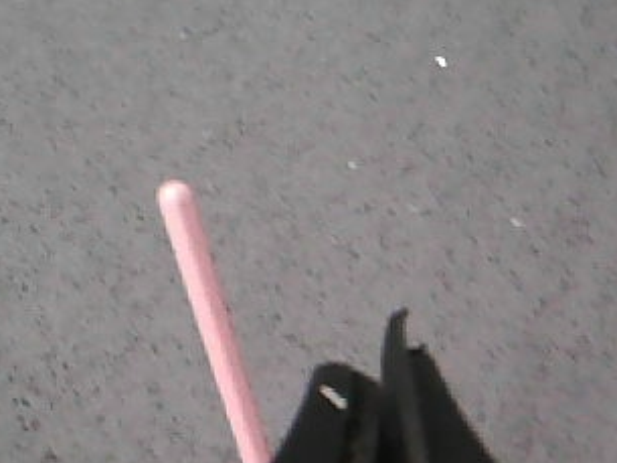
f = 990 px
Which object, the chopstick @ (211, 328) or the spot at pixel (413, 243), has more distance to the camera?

spot at pixel (413, 243)

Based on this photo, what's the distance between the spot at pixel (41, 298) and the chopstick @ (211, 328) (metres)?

0.25

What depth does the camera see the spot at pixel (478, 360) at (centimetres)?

44

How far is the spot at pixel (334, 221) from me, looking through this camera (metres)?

0.51

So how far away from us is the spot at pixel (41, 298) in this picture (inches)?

20

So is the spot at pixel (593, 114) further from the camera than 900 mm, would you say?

no

